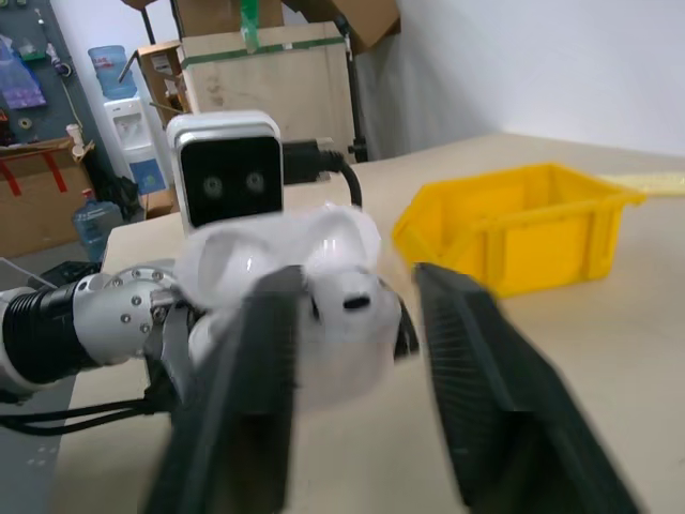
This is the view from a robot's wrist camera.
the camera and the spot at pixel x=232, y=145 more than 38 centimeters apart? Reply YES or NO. NO
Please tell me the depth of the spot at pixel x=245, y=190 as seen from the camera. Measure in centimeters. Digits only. 19.3
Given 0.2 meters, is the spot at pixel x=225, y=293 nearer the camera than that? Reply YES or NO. YES
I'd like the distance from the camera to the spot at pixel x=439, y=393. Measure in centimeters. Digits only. 7.9
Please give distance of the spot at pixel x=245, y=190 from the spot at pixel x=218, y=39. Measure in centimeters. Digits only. 88.3
